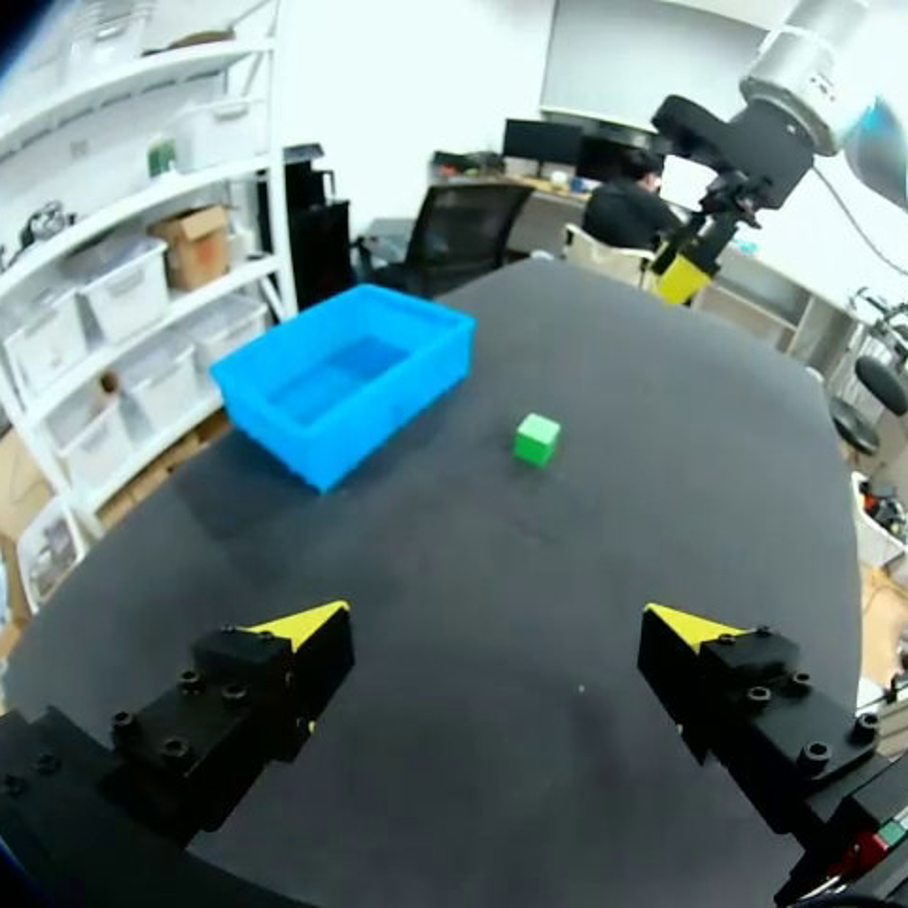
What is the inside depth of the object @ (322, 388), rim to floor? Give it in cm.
6.8
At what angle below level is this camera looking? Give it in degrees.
45
